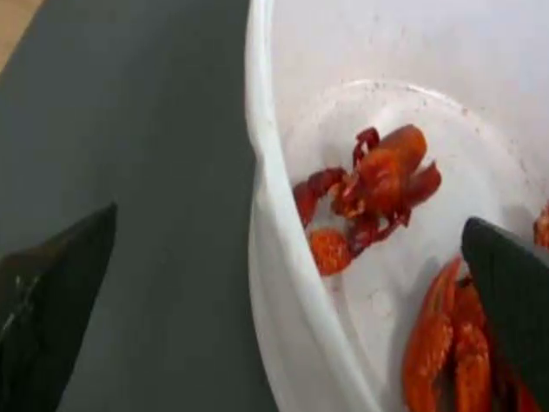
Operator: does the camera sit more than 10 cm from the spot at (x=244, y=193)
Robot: yes
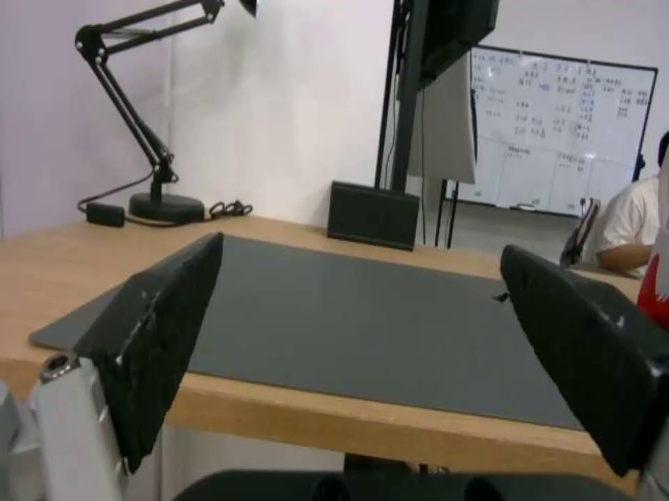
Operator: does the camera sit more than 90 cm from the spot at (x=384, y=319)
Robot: no
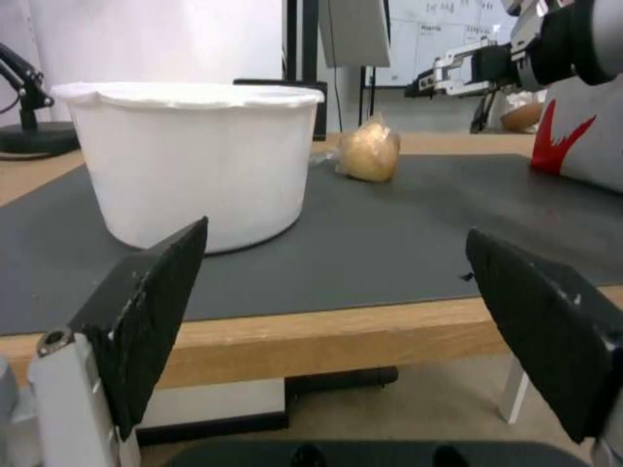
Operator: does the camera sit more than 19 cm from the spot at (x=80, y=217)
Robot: yes
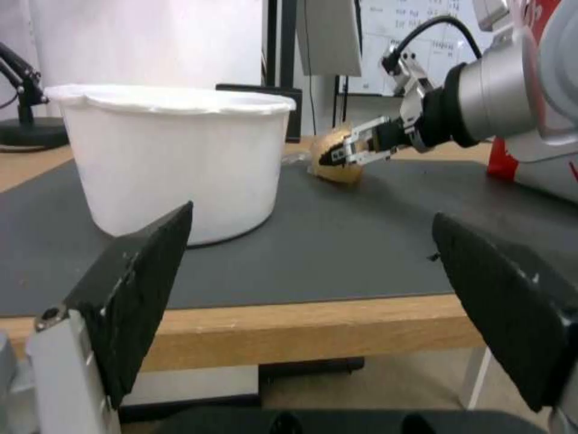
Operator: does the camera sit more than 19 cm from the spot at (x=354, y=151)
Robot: yes
